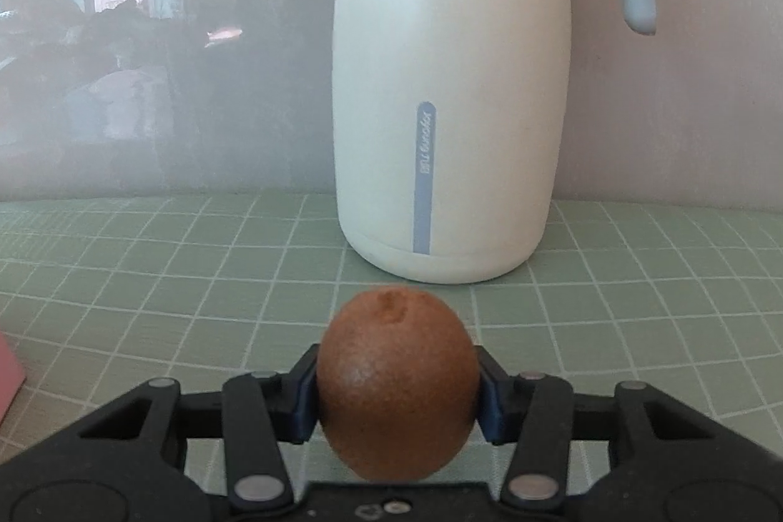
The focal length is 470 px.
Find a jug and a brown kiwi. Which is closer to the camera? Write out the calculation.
Jug: at (452, 22), depth ≈ 18.2 cm
Brown kiwi: at (396, 371), depth ≈ 9.6 cm
Depths: 9.6 < 18.2
Closer: brown kiwi
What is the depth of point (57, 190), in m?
0.37
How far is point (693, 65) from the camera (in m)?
0.29
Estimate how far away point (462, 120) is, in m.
0.20
